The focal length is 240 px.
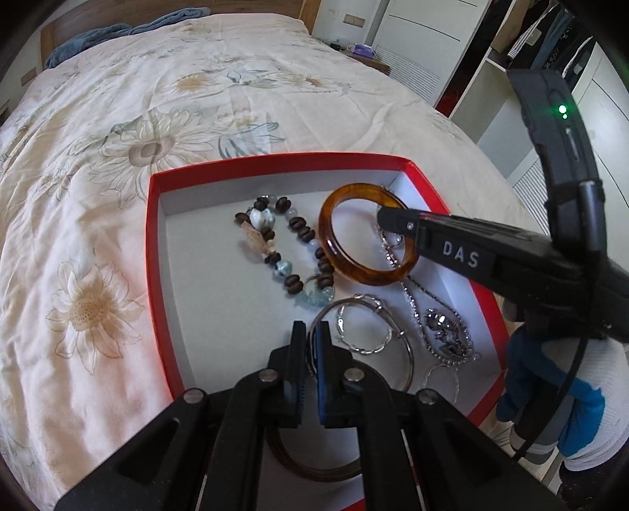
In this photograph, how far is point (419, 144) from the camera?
10.44 inches

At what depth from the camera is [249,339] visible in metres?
0.12

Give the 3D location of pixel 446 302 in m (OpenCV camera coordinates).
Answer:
(0.109, 0.031, 0.173)

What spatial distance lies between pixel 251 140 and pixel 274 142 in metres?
0.02

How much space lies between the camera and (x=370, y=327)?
0.15 meters

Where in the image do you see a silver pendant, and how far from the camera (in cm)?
(446, 334), 15.6 cm

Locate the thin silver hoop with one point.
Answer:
(409,354)

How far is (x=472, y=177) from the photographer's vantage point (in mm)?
263

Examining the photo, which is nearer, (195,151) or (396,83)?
(195,151)

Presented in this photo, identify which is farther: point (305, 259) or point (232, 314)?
point (305, 259)

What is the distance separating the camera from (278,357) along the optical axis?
0.295 ft

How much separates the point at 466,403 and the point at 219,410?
174 millimetres

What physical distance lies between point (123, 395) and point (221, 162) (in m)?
0.15

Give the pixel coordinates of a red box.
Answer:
(155,252)

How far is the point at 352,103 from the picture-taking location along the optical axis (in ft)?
0.94

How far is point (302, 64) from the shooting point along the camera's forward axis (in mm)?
397

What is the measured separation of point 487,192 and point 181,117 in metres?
0.40

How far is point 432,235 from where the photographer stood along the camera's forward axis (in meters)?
0.09

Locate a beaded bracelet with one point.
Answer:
(291,244)

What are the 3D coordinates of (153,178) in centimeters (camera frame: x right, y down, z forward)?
(-8.9, -4.9, 11.0)

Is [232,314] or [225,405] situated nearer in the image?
[225,405]
